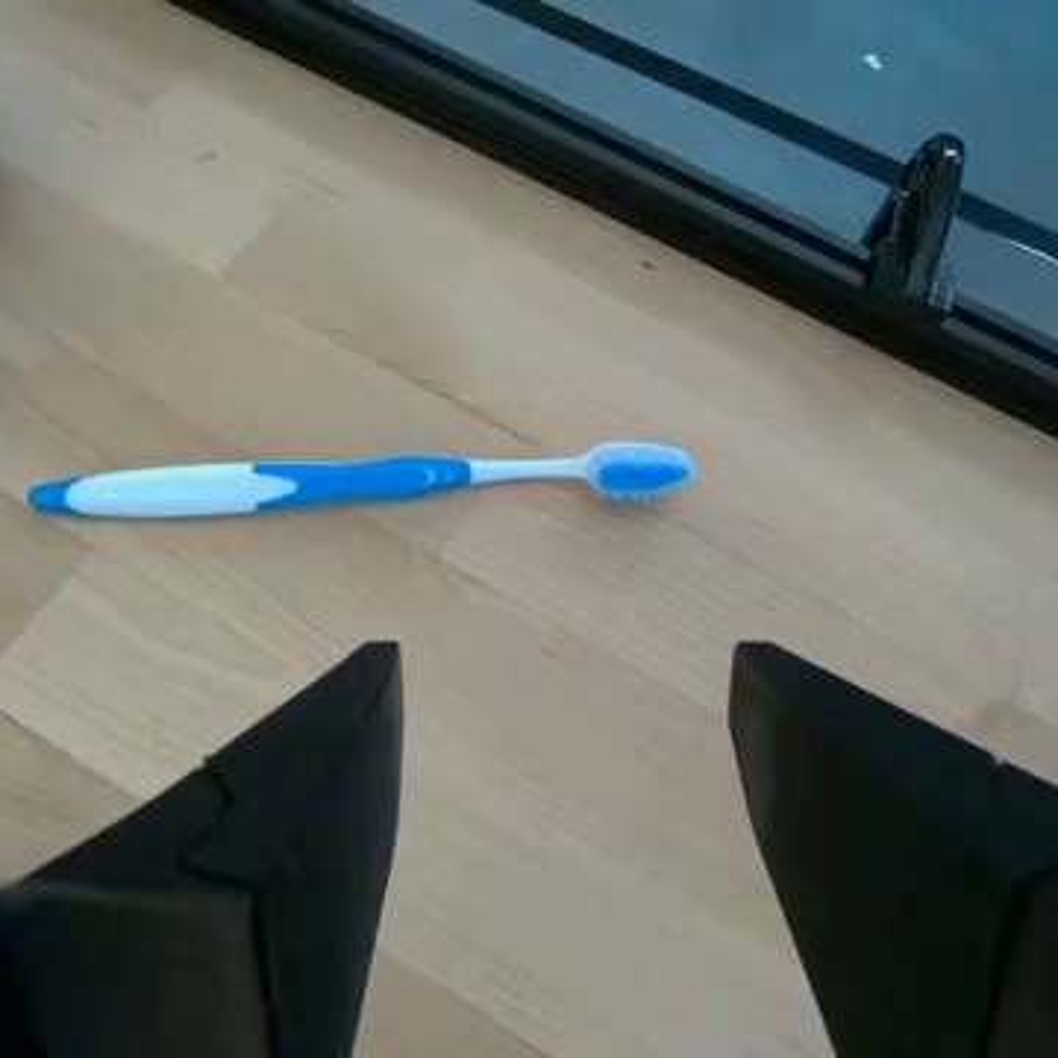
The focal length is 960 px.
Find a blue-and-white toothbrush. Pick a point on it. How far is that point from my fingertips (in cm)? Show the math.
Where the fingertips would meet: pixel (581, 683), depth ≈ 10.9 cm
Blue-and-white toothbrush: pixel (351, 486), depth ≈ 26.3 cm
Ahead = object depth - fingertip depth = 26.3 - 10.9 = 15.4 cm
Right of the fingertips ≈ -4.9 cm
Down from the fingertips ≈ -2.8 cm
Total distance = √(ahead² + right² + down²) = √(15.4² + (-4.9)² + (-2.8)²) = 16.4 cm
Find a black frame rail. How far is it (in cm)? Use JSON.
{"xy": [724, 221], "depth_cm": 31.6}
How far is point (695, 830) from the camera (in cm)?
23.8
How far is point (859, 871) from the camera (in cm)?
7.8
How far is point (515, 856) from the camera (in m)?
0.23
